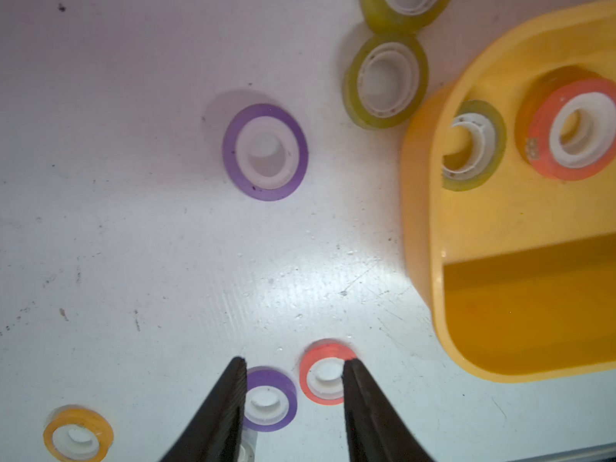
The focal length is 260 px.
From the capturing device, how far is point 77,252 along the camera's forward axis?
0.580 ft

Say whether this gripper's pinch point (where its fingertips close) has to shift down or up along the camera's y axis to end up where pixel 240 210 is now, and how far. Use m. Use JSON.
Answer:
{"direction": "up", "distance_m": 0.063}

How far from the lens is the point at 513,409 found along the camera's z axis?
245 mm

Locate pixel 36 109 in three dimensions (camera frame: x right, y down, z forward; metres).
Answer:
(-0.171, -0.072, 0.151)

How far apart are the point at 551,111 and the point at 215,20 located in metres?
0.204

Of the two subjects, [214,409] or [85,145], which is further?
[85,145]

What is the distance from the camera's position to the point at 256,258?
0.188 m

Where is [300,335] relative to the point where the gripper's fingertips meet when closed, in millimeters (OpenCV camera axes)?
(-1, 29, 113)

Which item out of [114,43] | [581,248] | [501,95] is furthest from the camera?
[581,248]

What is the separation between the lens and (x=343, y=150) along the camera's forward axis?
0.565 feet

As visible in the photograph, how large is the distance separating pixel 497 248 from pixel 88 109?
292 millimetres

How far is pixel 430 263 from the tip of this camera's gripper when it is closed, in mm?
81

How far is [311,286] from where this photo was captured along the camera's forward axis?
197 millimetres

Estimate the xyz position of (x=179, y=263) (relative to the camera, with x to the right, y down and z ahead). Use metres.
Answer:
(-0.095, 0.023, 0.185)

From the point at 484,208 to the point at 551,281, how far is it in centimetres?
8.0

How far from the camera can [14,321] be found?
18.7 cm

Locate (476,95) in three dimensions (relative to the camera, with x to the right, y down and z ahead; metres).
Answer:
(0.105, -0.079, 0.167)

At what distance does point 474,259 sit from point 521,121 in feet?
0.294

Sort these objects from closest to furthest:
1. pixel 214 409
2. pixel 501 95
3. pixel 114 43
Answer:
pixel 214 409 < pixel 114 43 < pixel 501 95

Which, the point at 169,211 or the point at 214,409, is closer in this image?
the point at 214,409

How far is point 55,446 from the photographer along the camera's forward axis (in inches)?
8.61

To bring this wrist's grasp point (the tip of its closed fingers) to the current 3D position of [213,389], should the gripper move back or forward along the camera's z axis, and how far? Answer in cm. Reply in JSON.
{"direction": "back", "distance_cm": 2.0}

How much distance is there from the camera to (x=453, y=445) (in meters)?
0.253

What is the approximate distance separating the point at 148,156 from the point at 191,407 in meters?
0.199

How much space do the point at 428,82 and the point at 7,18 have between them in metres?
0.246

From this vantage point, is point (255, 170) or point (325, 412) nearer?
point (255, 170)

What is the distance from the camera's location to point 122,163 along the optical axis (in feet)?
0.537
